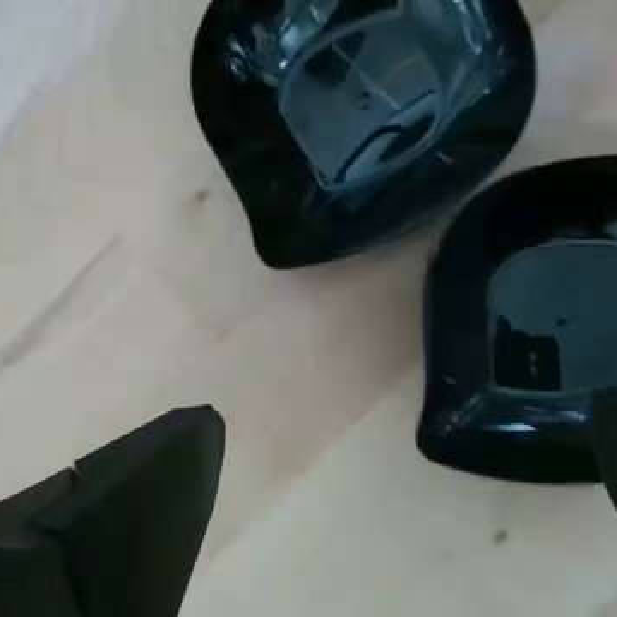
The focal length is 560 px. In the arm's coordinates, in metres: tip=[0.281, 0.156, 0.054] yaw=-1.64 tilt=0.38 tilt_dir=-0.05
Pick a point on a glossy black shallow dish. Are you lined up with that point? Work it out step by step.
Glossy black shallow dish: pixel (595, 283)
Spot straight below the gripper: (386, 382)
Error right in the picture ≈ 0.052 m
Error up in the picture ≈ 0.029 m
Picture right, in the arm's axes = (cos(yaw), sin(yaw)) = (cos(-1.64), sin(-1.64)) = (-0.069, -0.998)
Picture up, in the arm's axes = (-sin(yaw), cos(yaw)) = (0.998, -0.069)
Move = error right · picture right + error up · picture up = 0.052 · (-0.069, -0.998) + 0.029 · (0.998, -0.069) = (0.025, -0.054) m
Goal = tip + move = (0.281, 0.156) + (0.025, -0.054) = (0.306, 0.102) m
Distance to move = √(0.025² + (-0.054)²) = 0.060 m
Lined up (within 0.02 m)? 0.060 ≥ 0.02, so no
